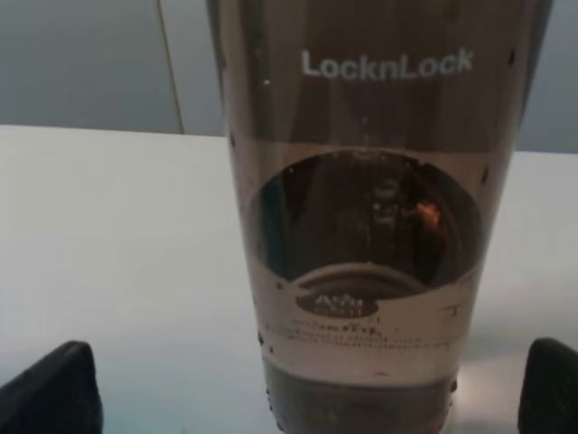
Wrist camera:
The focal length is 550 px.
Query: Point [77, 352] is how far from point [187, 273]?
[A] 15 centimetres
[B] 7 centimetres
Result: A
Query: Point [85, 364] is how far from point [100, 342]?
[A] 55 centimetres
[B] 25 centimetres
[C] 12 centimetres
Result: C
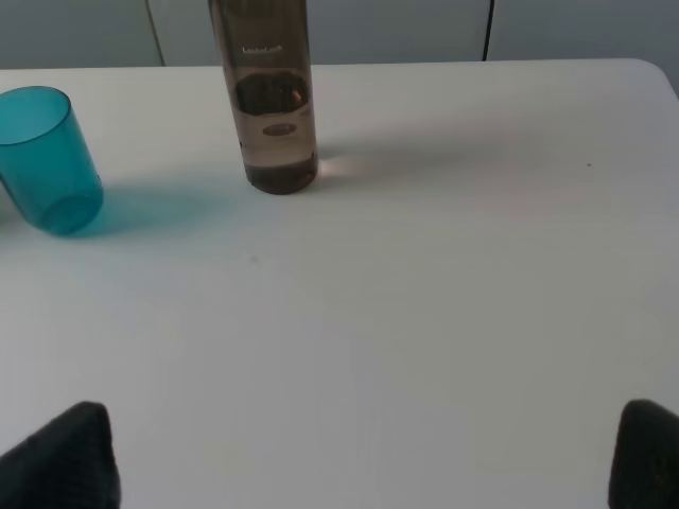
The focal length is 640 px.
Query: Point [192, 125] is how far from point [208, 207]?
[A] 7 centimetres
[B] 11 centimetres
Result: B
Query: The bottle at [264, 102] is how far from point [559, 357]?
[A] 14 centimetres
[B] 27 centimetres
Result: B
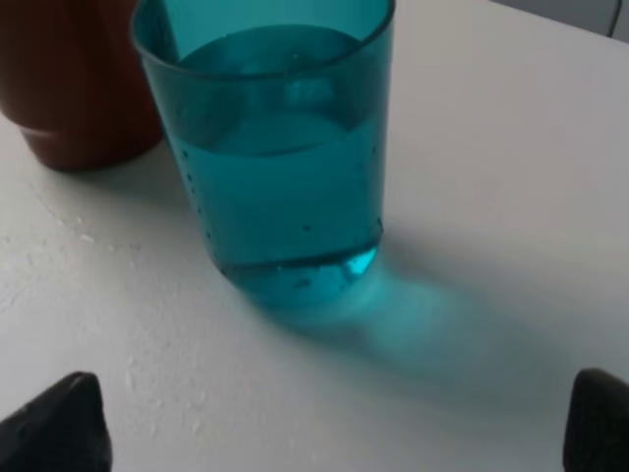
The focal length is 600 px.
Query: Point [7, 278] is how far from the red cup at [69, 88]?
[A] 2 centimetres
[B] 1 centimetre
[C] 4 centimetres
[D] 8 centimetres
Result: D
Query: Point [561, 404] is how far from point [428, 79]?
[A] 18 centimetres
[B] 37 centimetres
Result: A
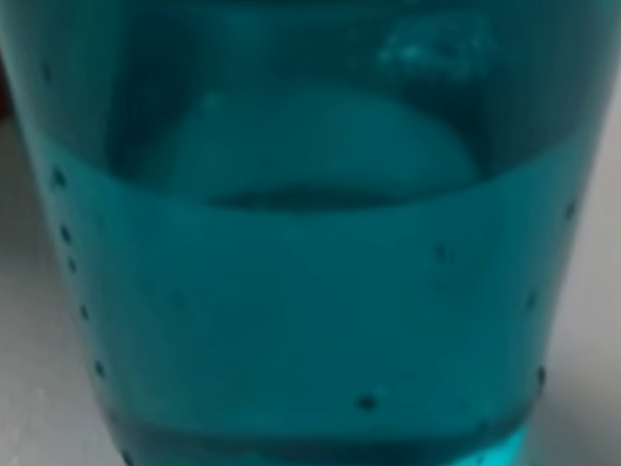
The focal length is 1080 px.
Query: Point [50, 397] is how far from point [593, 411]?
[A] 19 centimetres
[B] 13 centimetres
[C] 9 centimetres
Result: C
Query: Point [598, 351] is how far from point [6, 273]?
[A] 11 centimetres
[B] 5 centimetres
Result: A
